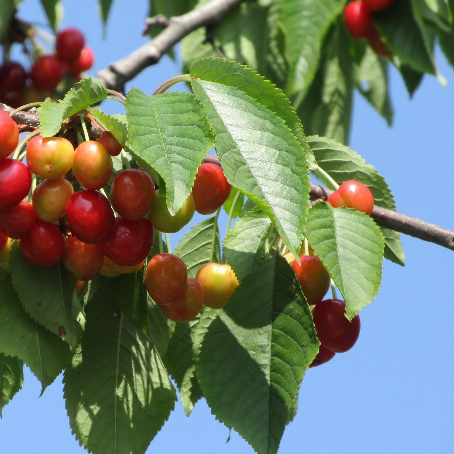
Estimate how far the cherry near column 335, row 325 lies from the green leaf near column 258, row 357 in the physical scene.
1: 4.5 cm 2: 18.8 cm 3: 9.2 cm

1

For this image, determine the depth of the cherry near column 335, row 325.
1: 31.3 cm 2: 45.3 cm 3: 65.5 cm 4: 94.7 cm

2

What's the z-distance of the green leaf near column 258, row 357 from the camera?
1: 85.6 cm 2: 42.8 cm

2

How much is the distance from the surface at column 229, row 314 to the surface at column 57, row 255?
1: 64.1 cm 2: 15.3 cm 3: 31.3 cm 4: 7.5 cm

4

